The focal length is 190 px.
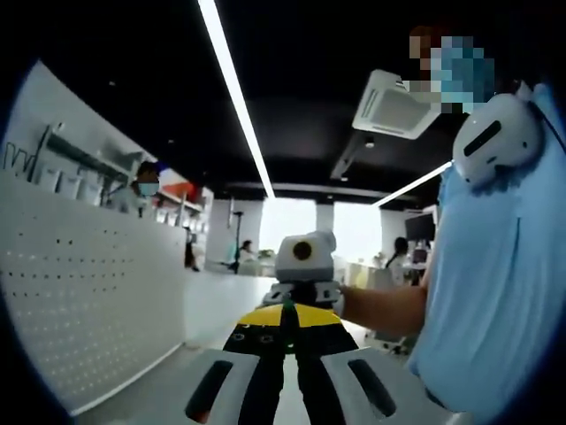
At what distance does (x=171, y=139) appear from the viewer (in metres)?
2.568

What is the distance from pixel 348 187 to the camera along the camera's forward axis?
4.867 m

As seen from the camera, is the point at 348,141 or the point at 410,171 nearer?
the point at 348,141

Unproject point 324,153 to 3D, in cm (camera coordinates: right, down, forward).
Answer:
(73.2, -120.4, 340.5)

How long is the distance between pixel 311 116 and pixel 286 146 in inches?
38.91

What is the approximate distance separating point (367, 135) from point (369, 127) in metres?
0.749

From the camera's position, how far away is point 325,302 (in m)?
0.208

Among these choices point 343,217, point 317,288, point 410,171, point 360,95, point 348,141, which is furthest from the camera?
point 343,217

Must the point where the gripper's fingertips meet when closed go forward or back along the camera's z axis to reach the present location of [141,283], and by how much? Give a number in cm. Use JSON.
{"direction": "forward", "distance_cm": 17.4}

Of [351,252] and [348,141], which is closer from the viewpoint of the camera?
[348,141]

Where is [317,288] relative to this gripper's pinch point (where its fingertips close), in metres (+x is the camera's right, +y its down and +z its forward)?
(0.046, 0.048, 0.120)

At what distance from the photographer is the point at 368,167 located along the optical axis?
146.90 inches

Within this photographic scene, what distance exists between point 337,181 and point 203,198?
11.816 feet

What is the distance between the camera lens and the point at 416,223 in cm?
216.4

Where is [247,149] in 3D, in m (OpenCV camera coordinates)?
(-0.720, -1.256, 3.299)

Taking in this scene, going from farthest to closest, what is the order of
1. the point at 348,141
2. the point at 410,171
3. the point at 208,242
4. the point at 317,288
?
1. the point at 208,242
2. the point at 410,171
3. the point at 348,141
4. the point at 317,288

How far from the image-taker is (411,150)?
2.744 m

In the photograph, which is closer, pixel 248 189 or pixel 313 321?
pixel 313 321

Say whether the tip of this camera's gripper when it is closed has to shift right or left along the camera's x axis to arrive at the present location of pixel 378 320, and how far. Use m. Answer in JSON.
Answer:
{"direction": "right", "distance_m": 0.175}

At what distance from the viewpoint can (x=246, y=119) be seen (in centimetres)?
207.3

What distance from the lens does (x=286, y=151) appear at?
3.463 m

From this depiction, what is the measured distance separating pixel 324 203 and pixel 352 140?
111.55 inches

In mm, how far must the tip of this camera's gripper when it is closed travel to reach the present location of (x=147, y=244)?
362

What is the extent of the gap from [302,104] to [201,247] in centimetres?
403.4

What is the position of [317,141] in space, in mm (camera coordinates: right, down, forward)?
(538, -1297, 3025)

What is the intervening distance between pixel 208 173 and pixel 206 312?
13.075 ft

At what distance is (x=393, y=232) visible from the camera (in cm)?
519.9
